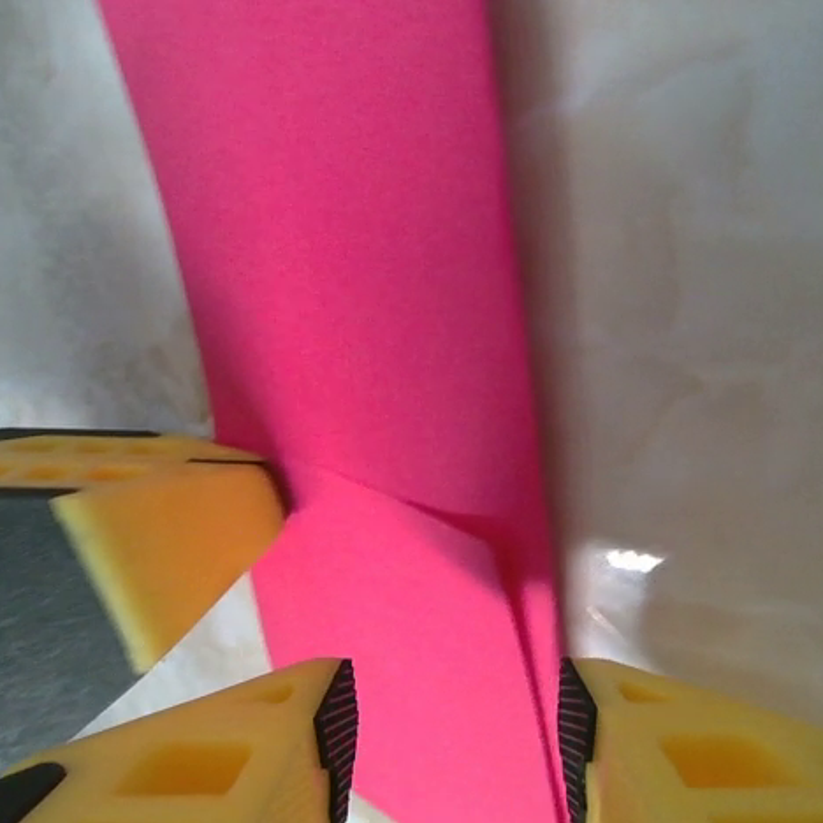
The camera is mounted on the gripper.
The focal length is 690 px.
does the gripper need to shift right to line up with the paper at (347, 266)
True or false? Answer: false
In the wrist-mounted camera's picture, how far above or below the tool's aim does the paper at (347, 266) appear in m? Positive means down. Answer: -0.048
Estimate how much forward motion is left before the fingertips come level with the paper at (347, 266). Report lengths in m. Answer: 0.042
